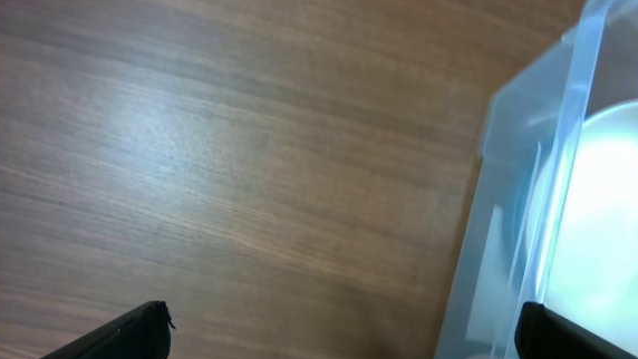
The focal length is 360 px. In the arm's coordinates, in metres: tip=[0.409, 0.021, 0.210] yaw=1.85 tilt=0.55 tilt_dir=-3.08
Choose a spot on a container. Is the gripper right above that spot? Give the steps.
Container: at (626, 57)
Going straight down, the gripper lands at: (310, 250)
Error right in the image ≈ 0.218 m
Error up in the image ≈ 0.146 m
Image right, in the arm's axes = (cos(yaw), sin(yaw)) = (cos(1.85), sin(1.85)) = (-0.276, 0.961)
Image up, in the arm's axes = (-sin(yaw), cos(yaw)) = (-0.961, -0.276)
Move = error right × image right + error up × image up = 0.218 × (-0.276, 0.961) + 0.146 × (-0.961, -0.276) = (-0.200, 0.169) m
New position = tip + move = (0.409, 0.021) + (-0.200, 0.169) = (0.209, 0.190) m
Length of the move = √((-0.200)² + 0.169²) = 0.262 m
Lined up (within 0.02 m)? 0.262 ≥ 0.02, so no
